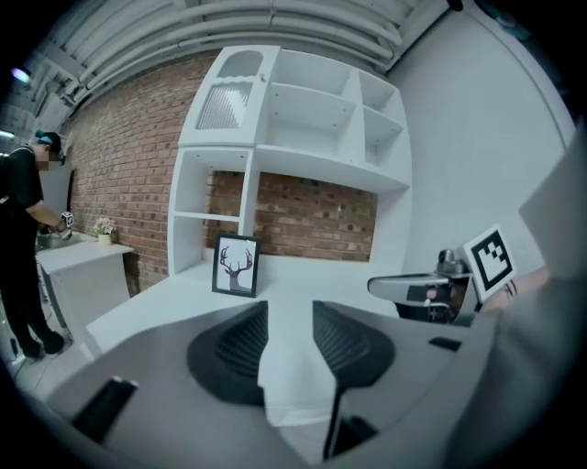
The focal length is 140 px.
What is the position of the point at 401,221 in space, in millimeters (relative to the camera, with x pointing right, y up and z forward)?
(529, 67, 571)

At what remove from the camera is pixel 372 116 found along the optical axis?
48.7 cm

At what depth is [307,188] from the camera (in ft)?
2.527

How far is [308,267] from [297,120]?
0.807 meters

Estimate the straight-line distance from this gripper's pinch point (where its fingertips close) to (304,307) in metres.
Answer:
0.345

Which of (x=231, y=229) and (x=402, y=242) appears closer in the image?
(x=402, y=242)

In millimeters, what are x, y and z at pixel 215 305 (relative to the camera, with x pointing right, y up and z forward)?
(-224, -205, 347)

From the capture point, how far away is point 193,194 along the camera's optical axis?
1.687 feet

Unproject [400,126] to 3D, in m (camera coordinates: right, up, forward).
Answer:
(0.548, 0.551, 0.487)

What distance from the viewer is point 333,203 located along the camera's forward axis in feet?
2.625

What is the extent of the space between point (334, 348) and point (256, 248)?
388mm

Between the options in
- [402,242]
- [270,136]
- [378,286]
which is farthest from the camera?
[270,136]

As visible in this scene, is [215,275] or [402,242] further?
[402,242]

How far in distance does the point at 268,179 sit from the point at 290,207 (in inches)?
7.96

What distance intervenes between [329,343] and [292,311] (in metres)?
0.328

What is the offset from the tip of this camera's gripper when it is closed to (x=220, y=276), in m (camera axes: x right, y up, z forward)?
(-0.246, -0.084, 0.311)

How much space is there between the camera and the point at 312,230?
0.799 m

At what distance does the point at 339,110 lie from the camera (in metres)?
0.504

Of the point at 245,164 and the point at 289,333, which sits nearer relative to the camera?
the point at 289,333

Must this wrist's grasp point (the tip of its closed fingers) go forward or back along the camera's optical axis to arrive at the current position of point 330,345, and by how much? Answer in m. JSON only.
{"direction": "back", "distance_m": 0.026}

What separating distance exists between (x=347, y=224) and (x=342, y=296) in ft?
1.541

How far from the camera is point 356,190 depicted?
0.813 meters

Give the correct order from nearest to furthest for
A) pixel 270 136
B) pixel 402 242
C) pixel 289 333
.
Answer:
1. pixel 289 333
2. pixel 402 242
3. pixel 270 136

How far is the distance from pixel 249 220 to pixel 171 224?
0.960 feet

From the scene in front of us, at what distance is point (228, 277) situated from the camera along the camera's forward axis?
0.424 metres

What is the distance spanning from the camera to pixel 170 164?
25.12 inches

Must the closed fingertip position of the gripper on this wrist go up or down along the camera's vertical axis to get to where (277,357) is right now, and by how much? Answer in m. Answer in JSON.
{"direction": "down", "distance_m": 0.189}
